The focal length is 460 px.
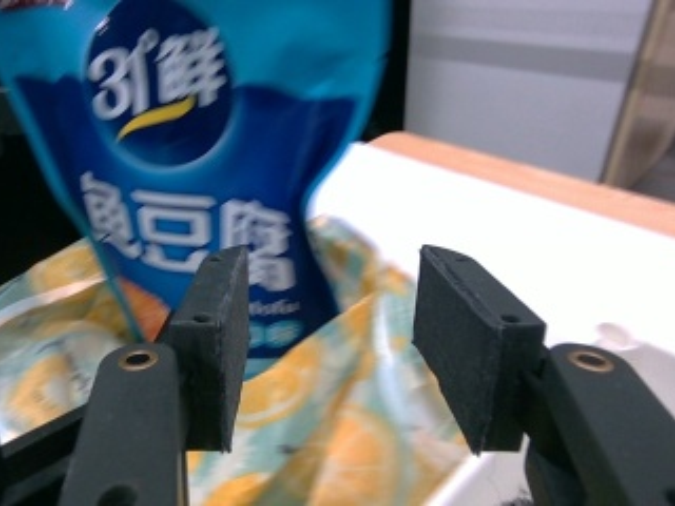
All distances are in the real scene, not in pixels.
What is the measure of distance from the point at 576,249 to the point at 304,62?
1.039 feet

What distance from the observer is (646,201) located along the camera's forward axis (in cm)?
48.1

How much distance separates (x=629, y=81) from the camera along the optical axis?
1.264m

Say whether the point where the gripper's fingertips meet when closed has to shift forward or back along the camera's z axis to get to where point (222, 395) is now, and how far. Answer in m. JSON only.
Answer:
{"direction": "back", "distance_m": 0.036}

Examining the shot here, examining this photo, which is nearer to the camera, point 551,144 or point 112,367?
point 112,367

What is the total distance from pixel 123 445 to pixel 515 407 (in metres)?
0.057

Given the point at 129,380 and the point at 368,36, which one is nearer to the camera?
the point at 129,380

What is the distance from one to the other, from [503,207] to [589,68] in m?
1.087

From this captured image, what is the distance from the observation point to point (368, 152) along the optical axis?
58.0 centimetres

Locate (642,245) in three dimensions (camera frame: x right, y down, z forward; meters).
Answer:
(0.245, -0.006, 0.393)

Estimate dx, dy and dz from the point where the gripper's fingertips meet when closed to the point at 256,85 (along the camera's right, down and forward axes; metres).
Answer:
(-0.028, -0.069, 0.055)

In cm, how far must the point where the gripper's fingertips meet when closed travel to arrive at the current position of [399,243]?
30.9

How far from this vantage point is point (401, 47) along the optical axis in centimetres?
141.0

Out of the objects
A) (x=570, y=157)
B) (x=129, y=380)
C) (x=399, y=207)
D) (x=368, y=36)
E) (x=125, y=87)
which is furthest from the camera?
(x=570, y=157)

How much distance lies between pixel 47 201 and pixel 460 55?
133.4cm

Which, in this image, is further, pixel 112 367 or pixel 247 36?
pixel 247 36

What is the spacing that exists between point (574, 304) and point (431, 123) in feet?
4.887

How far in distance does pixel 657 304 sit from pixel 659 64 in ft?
3.861

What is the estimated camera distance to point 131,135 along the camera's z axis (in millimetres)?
188

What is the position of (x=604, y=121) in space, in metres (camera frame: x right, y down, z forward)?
(0.732, -0.365, 1.333)

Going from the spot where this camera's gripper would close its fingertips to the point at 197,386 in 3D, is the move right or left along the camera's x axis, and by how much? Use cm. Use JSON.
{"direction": "left", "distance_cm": 2.2}

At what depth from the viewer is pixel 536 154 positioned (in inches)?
59.44

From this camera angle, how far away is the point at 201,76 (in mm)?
172

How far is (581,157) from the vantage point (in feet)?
4.659

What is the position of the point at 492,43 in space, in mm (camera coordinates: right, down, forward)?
(467, -639, 1437)

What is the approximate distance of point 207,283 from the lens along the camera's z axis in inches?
3.43

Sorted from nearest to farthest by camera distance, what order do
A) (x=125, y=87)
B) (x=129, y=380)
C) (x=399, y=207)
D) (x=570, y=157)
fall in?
(x=129, y=380)
(x=125, y=87)
(x=399, y=207)
(x=570, y=157)
